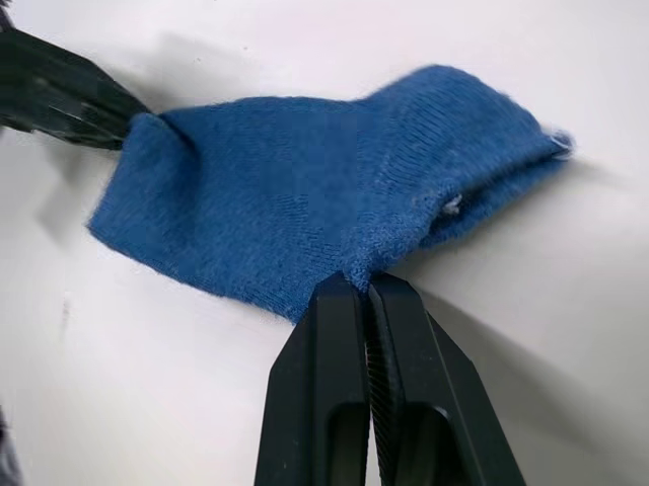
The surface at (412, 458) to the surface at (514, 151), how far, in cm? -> 7.3 cm
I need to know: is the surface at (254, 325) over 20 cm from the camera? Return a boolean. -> false
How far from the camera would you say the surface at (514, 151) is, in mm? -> 96 mm
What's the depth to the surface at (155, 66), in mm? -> 206 mm
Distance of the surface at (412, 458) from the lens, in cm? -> 6.2 cm
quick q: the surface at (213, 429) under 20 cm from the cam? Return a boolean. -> true
